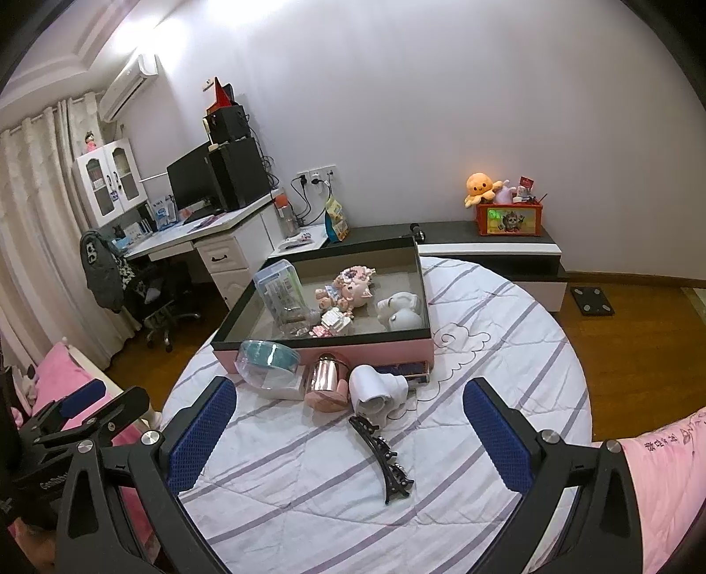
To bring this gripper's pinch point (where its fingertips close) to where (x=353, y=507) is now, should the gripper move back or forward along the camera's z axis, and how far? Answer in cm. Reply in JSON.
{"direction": "forward", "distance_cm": 5.4}

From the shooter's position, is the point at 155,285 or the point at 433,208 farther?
the point at 155,285

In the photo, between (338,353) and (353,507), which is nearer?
(353,507)

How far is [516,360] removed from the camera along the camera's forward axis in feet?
0.854

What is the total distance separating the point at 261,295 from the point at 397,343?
0.681 feet

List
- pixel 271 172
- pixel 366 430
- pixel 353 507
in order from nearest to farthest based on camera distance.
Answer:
1. pixel 353 507
2. pixel 366 430
3. pixel 271 172

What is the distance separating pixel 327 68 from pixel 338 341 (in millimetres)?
1448

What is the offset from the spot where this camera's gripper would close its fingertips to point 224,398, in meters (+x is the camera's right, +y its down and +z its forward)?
(-0.050, 0.001, -0.034)

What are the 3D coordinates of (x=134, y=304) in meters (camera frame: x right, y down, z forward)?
(-1.503, 0.014, 1.492)

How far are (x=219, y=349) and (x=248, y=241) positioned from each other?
106.6 cm

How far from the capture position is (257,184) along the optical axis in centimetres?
136.5

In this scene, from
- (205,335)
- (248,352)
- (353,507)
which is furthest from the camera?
(205,335)

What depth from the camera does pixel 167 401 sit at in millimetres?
327

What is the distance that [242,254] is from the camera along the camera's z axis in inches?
48.73

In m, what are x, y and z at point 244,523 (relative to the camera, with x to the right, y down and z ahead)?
(-0.096, 0.205, 0.178)

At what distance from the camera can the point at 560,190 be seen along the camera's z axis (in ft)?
3.376

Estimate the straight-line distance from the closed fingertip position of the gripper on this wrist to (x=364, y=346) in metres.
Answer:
0.158

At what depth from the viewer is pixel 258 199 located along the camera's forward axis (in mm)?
1380

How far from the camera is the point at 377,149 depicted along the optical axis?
1249 mm

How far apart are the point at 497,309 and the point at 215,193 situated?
1.708 m

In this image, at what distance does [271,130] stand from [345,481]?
5.444 ft

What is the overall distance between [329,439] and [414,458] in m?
0.087

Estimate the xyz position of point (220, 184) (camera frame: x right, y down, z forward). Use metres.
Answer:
(-0.670, -0.626, 1.230)

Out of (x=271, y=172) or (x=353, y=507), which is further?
(x=271, y=172)

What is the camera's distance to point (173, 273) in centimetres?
171.8

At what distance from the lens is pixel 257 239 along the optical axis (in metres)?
1.348

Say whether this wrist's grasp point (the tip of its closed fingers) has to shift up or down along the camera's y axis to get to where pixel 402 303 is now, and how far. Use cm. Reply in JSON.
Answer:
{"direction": "up", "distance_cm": 3.6}
